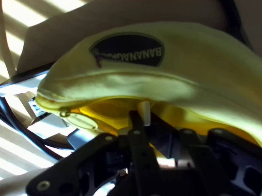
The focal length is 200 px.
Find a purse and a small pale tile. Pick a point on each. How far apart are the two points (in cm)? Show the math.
Purse: pixel (177, 52), depth ≈ 12.6 cm
Small pale tile: pixel (147, 113), depth ≈ 14.6 cm
Difference across the image ≈ 4.3 cm
Depth difference = 14.6 − 12.6 = 2.0 cm
Total distance = √(difference across the image² + depth difference²) = √(4.3² + 2.0²) = 4.7 cm
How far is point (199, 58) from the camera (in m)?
0.127
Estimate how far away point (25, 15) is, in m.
0.180
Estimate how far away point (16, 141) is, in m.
0.231
